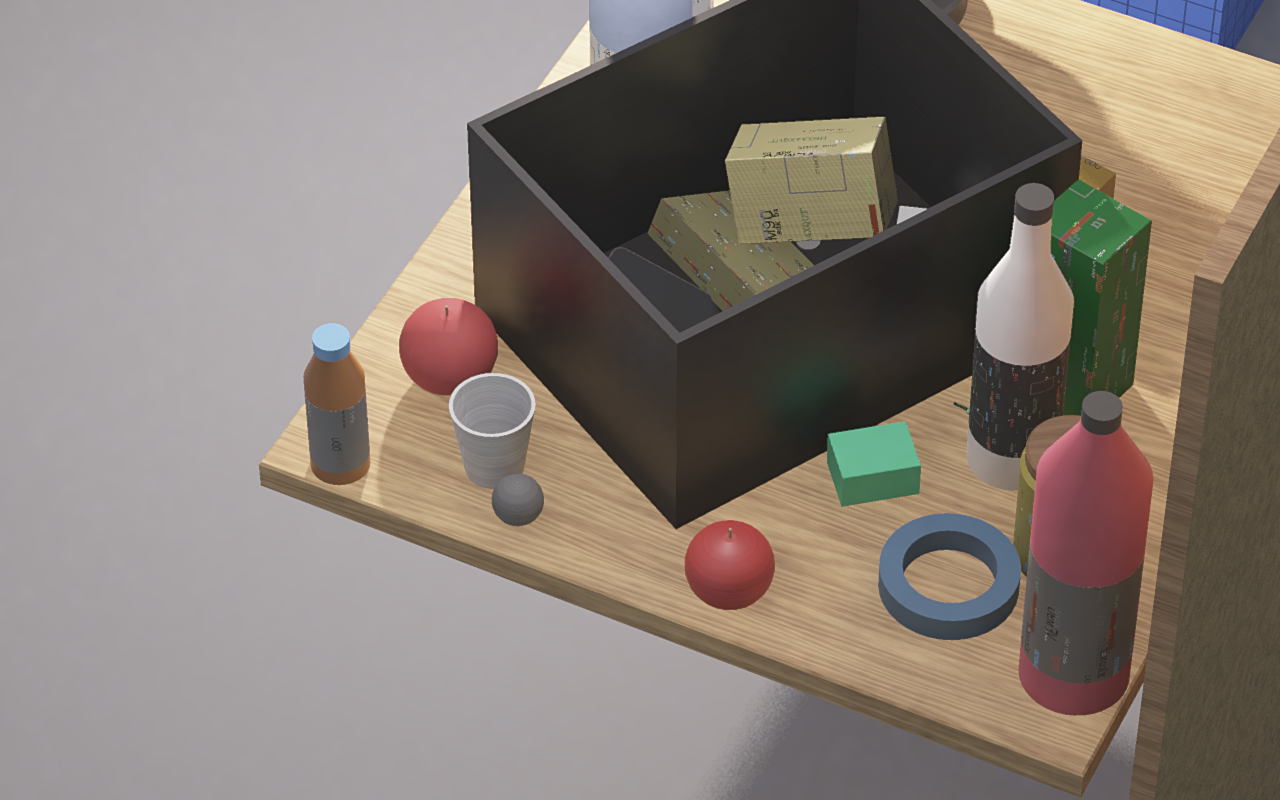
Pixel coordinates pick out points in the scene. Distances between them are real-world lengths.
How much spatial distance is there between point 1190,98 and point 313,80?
4.362ft

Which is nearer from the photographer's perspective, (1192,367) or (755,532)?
(1192,367)

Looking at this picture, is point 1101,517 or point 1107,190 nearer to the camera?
point 1101,517

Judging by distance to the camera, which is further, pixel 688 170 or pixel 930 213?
pixel 688 170

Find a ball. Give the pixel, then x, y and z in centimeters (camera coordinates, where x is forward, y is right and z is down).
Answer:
[517,500], at (366.4, -9.9, 8.1)

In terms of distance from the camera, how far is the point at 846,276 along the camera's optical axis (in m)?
3.608

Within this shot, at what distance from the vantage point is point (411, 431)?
3766mm

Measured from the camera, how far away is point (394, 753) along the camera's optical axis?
4.408 meters

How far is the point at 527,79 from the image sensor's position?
5.052 metres

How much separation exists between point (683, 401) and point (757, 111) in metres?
0.410

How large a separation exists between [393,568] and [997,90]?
1070 millimetres

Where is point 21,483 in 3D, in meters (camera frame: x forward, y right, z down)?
(4.646, -0.632, 0.085)

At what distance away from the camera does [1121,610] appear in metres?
3.479

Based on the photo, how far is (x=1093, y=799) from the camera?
4.368 meters

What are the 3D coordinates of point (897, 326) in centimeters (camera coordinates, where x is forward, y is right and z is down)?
(369.5, 20.9, -6.0)

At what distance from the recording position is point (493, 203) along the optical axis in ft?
12.216

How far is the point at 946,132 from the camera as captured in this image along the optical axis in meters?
3.856

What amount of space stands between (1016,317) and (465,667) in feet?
3.505

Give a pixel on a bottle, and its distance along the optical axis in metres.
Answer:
[336,408], 3.657 metres
